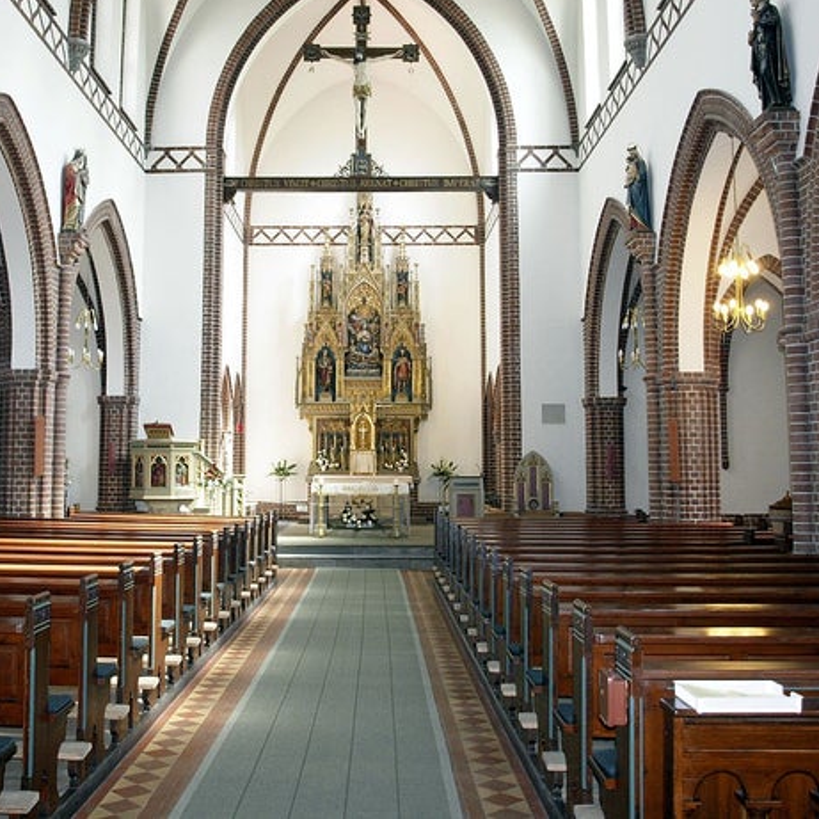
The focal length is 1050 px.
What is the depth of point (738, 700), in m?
3.043
